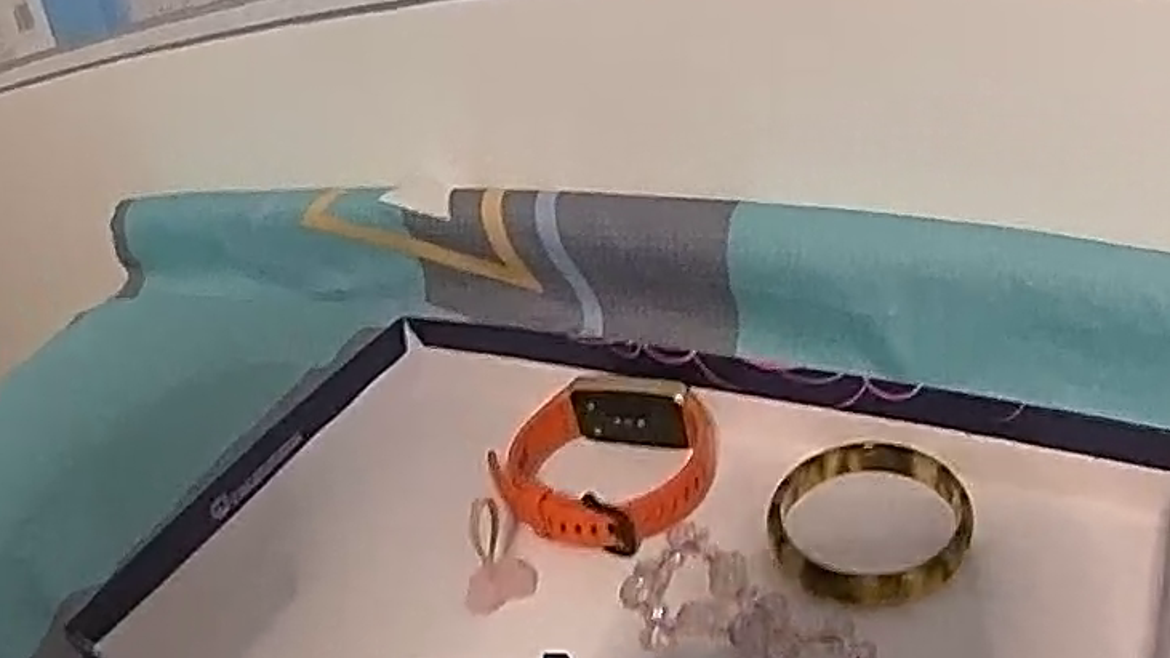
will need to grip the watch at 596,410, how wide is it
Roughly is fine. ~7 cm
